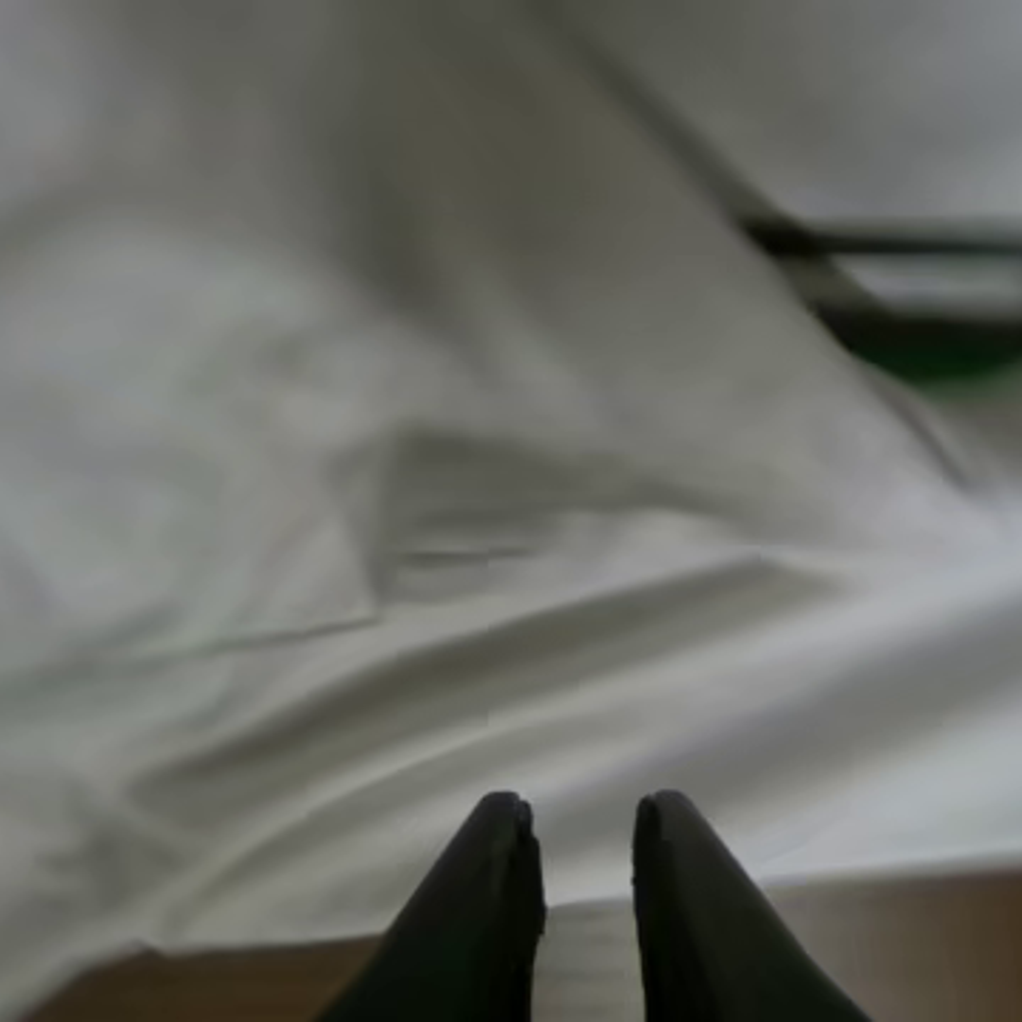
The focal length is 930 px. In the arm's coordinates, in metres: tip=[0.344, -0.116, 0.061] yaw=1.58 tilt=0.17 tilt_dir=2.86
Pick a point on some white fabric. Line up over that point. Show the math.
White fabric: at (299, 481)
Going straight down, the gripper lands at: (563, 603)
Offset right in the picture ≈ -0.043 m
Offset up in the picture ≈ 0.021 m
Picture right, in the arm's axes = (cos(yaw), sin(yaw)) = (cos(1.58), sin(1.58)) = (-0.009, 1.000)
Picture up, in the arm's axes = (-sin(yaw), cos(yaw)) = (-1.000, -0.009)
Move = offset right · picture right + offset up · picture up = -0.043 · (-0.009, 1.000) + 0.021 · (-1.000, -0.009) = (-0.021, -0.043) m
Target = tip + move = (0.344, -0.116) + (-0.021, -0.043) = (0.323, -0.159) m
Distance to move = √((-0.021)² + (-0.043)²) = 0.048 m
Lined up before moving (within 0.02 m)? 0.048 ≥ 0.02, so no
